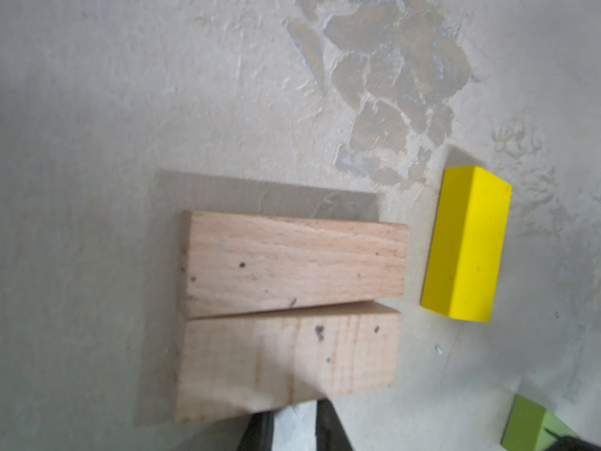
Q1. Compute the depth of the yellow block in camera coordinates. Roughly is fine. Answer in a sentence.
A1. From the viewpoint of this photo, the yellow block is 12 cm away.

Q2. Can you estimate how wide the yellow block actually is? Roughly is fine. Answer in a sentence.
A2. A grasp on the yellow block requires a jaw opening of about 3 cm.

